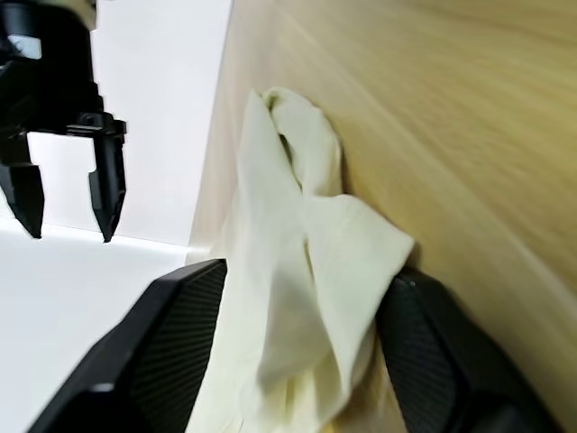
Q: I'm trying to figure out if point (x=331, y=142) or point (x=535, y=385) is closer to the camera. Which?
A: Point (x=535, y=385)
Q: how far away is point (x=445, y=283) from the camera in this shot
A: 7.7 centimeters
Q: Straight-line distance, point (x=475, y=306) to point (x=107, y=186)?
A: 23.7 centimeters
Q: Which is further into the scene, point (x=199, y=368) or point (x=107, y=186)?
A: Point (x=107, y=186)
Q: So is point (x=475, y=306) further from the camera than 10 centimeters, would you say? (yes/no)
A: No
